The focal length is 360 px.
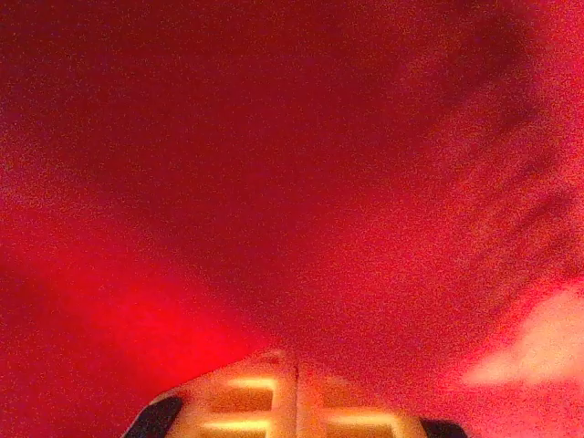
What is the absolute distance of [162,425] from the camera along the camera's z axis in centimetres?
5.6

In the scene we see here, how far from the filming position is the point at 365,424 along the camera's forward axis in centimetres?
5.9

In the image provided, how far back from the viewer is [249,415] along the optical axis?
0.199ft

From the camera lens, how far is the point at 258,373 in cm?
7.3

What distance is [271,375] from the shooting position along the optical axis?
0.072m

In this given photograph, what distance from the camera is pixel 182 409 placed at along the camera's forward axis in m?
0.060

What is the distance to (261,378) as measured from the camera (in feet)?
0.236
